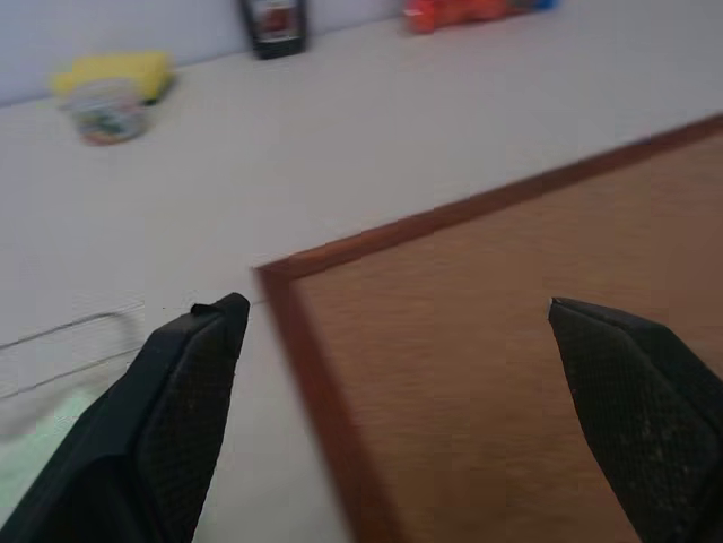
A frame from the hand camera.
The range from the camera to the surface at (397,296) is 0.238 metres.
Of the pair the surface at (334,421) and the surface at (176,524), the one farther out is the surface at (334,421).
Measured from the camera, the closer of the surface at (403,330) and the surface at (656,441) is the surface at (656,441).
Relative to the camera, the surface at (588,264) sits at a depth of 0.242 metres.
